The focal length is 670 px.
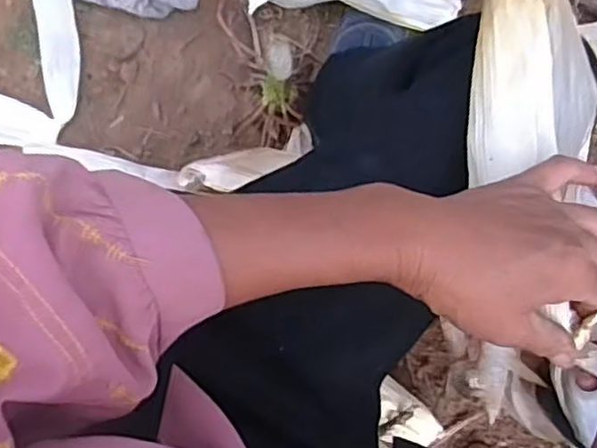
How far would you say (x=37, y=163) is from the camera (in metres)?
0.253

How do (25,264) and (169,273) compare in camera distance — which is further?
(169,273)

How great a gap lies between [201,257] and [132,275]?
26mm

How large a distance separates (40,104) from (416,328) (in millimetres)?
576

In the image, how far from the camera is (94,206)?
26.1 centimetres

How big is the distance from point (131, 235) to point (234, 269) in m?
0.041

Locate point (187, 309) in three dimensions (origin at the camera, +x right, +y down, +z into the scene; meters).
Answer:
(-0.043, 0.035, 0.276)

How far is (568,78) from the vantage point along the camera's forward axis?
383 millimetres

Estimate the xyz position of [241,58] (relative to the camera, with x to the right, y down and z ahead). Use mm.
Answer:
(-64, -197, 832)

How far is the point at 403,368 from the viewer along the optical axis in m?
0.793

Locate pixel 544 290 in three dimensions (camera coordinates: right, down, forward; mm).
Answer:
(111, 30, 287)

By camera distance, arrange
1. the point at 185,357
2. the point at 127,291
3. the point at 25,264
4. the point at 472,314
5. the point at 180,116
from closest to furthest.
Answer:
1. the point at 25,264
2. the point at 127,291
3. the point at 472,314
4. the point at 185,357
5. the point at 180,116

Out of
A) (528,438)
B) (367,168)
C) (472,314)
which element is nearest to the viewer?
(472,314)

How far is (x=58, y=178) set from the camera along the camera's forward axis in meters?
0.255

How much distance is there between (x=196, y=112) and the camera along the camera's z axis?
2.789ft

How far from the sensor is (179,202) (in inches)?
10.82

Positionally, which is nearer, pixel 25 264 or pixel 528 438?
pixel 25 264

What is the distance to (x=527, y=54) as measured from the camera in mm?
360

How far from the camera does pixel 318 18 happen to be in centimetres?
85.7

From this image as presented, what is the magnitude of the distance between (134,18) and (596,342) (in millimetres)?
690

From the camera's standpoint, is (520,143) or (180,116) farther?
(180,116)

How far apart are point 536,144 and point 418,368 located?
491 mm

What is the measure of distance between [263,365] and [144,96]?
545 millimetres
